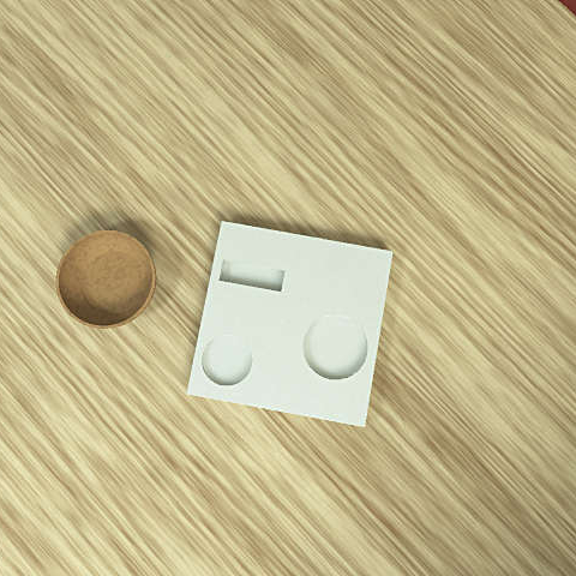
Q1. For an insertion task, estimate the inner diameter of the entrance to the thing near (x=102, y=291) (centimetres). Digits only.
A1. 8

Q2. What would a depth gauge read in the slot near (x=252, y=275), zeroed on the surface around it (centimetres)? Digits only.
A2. 1

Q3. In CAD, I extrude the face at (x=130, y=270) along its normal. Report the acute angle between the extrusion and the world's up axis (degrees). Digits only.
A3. 0

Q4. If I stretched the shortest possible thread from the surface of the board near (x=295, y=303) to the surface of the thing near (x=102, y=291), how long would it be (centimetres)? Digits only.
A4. 4

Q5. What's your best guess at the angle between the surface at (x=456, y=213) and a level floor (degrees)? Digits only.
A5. 0

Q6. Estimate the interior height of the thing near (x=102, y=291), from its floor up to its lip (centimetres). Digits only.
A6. 2

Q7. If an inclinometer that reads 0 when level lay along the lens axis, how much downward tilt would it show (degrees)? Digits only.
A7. 83

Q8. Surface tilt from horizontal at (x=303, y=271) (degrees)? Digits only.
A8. 0

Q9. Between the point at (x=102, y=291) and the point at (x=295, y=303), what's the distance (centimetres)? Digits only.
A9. 17

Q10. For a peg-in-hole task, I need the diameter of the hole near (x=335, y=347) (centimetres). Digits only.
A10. 5

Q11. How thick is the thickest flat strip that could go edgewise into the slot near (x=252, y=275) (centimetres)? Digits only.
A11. 2

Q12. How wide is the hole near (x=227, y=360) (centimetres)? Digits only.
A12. 4

